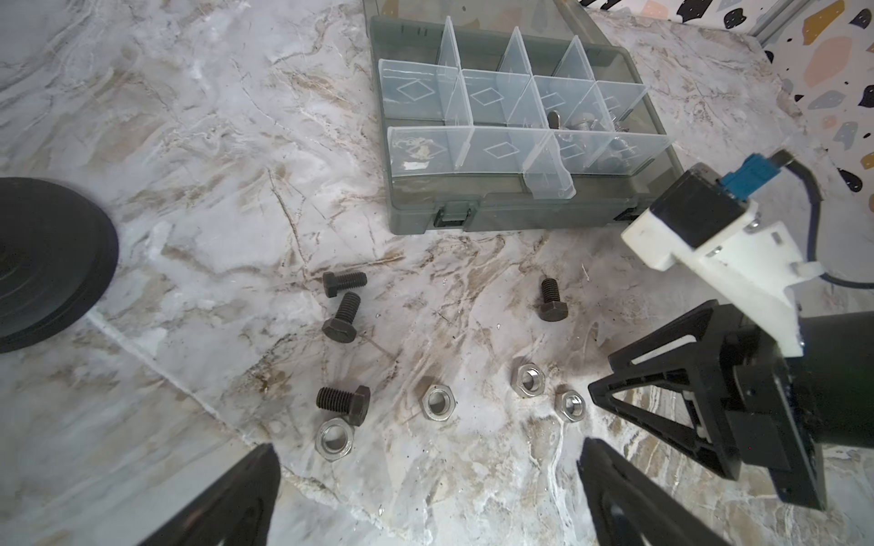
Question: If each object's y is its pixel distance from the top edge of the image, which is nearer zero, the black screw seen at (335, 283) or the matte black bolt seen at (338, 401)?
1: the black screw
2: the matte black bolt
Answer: 1

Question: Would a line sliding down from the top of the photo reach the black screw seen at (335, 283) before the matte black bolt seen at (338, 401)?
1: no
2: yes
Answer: 2

